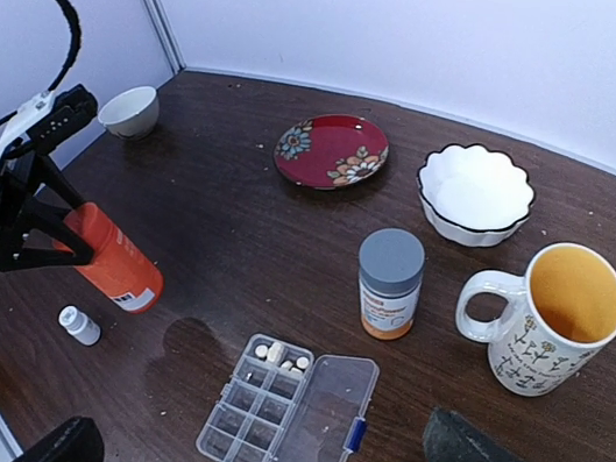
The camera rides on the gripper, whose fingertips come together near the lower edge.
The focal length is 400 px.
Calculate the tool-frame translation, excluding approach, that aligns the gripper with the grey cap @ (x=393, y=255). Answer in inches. right: 4.0, then down: 1.8
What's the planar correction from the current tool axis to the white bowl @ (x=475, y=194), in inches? right: 10.2, then down: 1.6
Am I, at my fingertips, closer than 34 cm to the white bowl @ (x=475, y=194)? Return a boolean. false
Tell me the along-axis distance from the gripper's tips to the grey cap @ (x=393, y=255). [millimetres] 196
